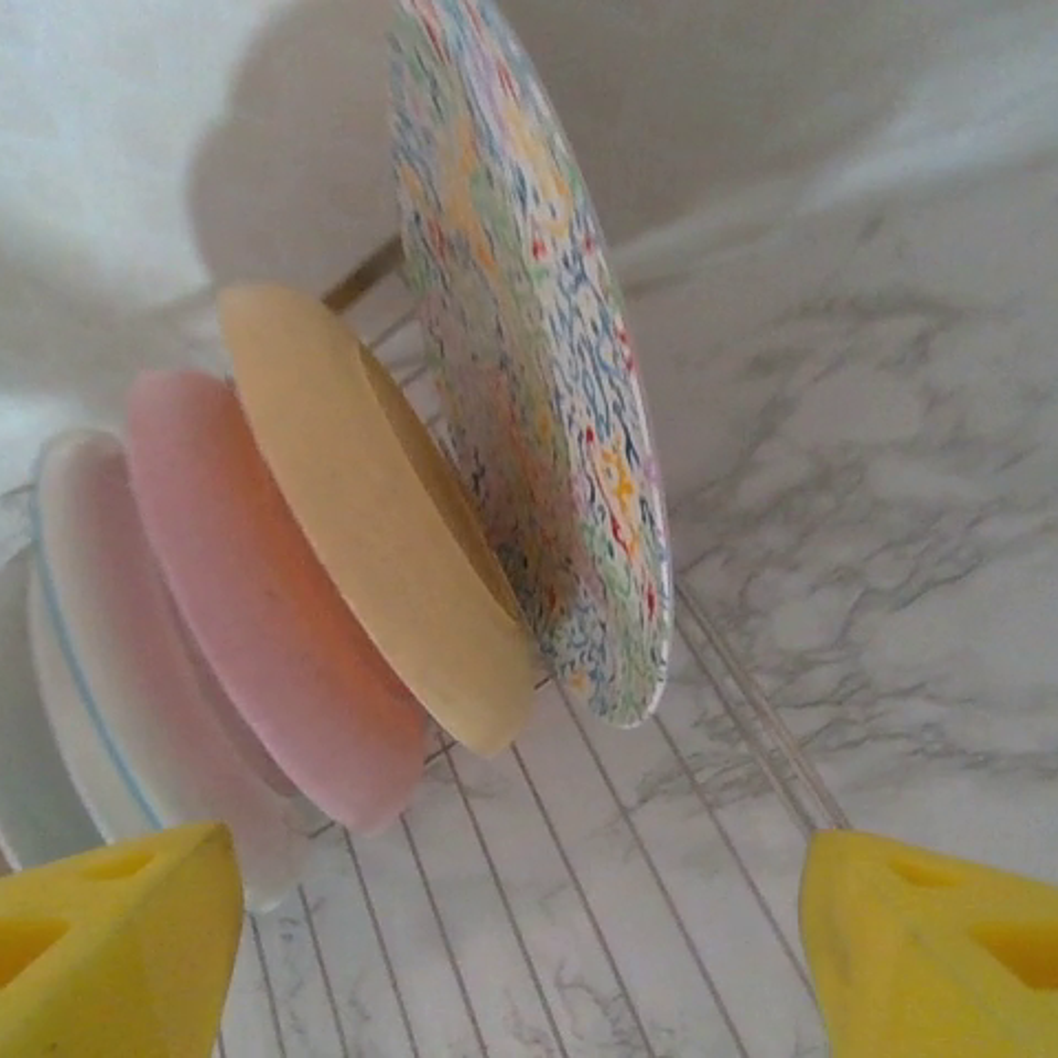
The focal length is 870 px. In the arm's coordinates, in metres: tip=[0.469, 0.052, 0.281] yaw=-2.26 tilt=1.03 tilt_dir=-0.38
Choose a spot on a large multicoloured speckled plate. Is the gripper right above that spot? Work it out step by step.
Large multicoloured speckled plate: pixel (503, 243)
Spot straight below the gripper: (875, 984)
Gap right in the picture ≈ -0.049 m
Gap up in the picture ≈ 0.204 m
Picture right, in the arm's axes = (cos(yaw), sin(yaw)) = (cos(-2.26), sin(-2.26)) = (-0.636, -0.772)
Picture up, in the arm's axes = (-sin(yaw), cos(yaw)) = (0.772, -0.636)
Move = gap right · picture right + gap up · picture up = -0.049 · (-0.636, -0.772) + 0.204 · (0.772, -0.636) = (0.189, -0.092) m
New position = tip + move = (0.469, 0.052) + (0.189, -0.092) = (0.658, -0.040) m
Distance to move = √(0.189² + (-0.092)²) = 0.210 m
Lined up (within 0.02 m)? 0.210 ≥ 0.02, so no
